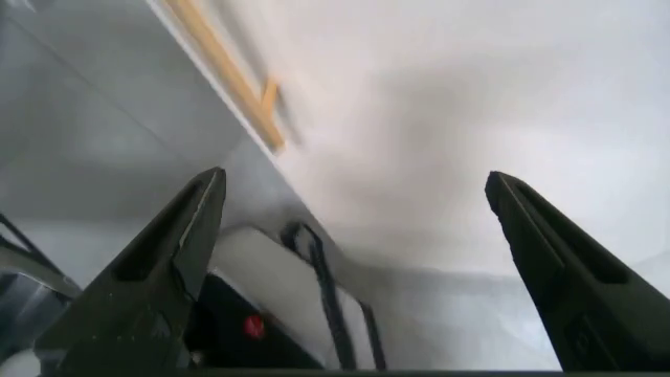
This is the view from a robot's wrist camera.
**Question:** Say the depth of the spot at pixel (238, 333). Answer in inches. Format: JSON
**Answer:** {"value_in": 20.8}

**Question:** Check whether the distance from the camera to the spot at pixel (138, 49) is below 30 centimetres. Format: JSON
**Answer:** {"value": false}

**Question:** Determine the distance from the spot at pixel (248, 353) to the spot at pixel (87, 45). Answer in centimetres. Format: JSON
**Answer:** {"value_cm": 58.5}

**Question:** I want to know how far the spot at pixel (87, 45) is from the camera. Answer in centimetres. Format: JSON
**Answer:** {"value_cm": 58.4}

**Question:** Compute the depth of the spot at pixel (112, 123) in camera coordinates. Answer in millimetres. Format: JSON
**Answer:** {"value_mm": 678}

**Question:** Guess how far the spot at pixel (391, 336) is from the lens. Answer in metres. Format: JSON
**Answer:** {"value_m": 0.721}

